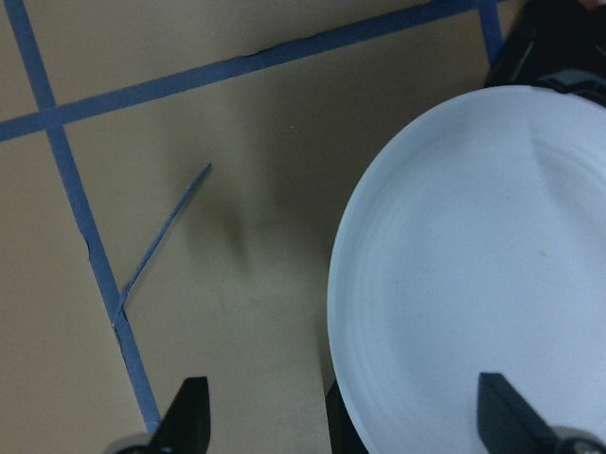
<question>Estimate the distance from the camera to the plate at x=474, y=284.</question>
<answer>The plate at x=474, y=284 is at a depth of 21.7 centimetres.</answer>
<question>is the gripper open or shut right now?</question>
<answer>the gripper is open, with its fingers spread well apart.</answer>
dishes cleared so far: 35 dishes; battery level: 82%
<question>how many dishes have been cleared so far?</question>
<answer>35 dishes</answer>
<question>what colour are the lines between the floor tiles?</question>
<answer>they're dark blue.</answer>
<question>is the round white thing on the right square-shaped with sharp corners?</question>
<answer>no, it has a curved edge</answer>
